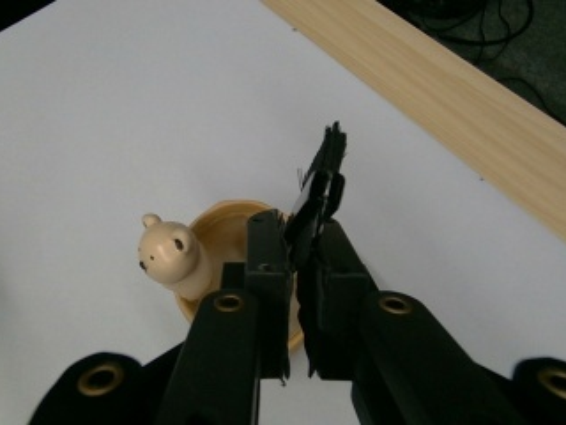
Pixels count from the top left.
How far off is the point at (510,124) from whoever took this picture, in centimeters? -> 32.5 centimeters.
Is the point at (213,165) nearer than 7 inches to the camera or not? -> No.
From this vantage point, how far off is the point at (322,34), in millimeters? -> 369 millimeters.
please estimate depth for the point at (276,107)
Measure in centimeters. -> 30.3 centimeters.
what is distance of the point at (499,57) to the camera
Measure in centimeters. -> 122.9 centimeters.
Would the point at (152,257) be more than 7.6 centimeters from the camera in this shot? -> Yes.
